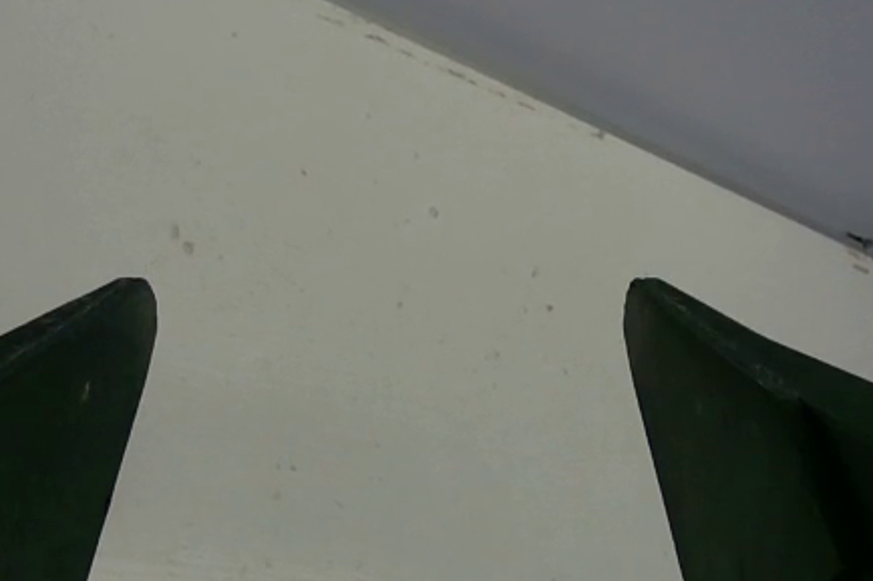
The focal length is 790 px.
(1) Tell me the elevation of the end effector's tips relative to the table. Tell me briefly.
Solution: The drop is 0.250 meters.
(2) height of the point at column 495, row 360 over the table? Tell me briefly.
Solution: It's 0.000 meters up.
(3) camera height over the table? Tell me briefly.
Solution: It's 0.366 meters up.
